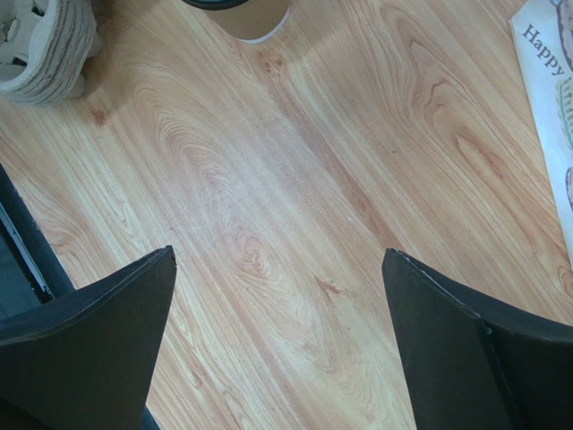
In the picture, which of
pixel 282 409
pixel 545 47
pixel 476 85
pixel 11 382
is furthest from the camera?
pixel 282 409

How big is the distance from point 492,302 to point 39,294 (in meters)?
0.41

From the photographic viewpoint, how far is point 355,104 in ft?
1.05

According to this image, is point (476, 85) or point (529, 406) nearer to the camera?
point (529, 406)

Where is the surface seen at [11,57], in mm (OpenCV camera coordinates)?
(-237, -135, 324)

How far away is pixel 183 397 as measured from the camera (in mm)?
347

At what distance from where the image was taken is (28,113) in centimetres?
37.4

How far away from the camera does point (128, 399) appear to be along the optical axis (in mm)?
105

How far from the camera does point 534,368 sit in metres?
0.06

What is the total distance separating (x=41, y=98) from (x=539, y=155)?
396 millimetres

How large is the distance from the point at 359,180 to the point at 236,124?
0.384 feet

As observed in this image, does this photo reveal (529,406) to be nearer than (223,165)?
Yes

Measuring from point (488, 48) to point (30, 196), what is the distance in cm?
43.2

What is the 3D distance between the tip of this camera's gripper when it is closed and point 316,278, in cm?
18.2

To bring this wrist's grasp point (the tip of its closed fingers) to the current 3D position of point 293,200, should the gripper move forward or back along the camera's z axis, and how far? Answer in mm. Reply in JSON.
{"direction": "forward", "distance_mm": 179}

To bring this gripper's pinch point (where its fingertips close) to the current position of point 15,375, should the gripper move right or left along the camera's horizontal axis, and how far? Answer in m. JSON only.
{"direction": "left", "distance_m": 0.040}

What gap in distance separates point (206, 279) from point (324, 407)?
14.8cm

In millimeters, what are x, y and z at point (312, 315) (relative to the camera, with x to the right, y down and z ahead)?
(21, 85, 326)

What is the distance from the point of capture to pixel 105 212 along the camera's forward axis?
0.36 metres

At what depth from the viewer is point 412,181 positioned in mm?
312

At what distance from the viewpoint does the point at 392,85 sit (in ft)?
1.03

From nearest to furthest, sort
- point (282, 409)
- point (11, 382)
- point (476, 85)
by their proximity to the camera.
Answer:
1. point (11, 382)
2. point (476, 85)
3. point (282, 409)

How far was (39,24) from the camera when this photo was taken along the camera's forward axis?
0.28 metres

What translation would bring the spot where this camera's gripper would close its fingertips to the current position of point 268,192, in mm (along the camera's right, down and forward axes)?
(-12, -36, 183)

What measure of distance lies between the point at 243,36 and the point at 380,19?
114mm

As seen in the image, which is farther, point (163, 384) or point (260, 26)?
point (163, 384)

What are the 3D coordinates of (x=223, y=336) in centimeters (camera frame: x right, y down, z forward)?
(-5.6, 10.7, 34.0)
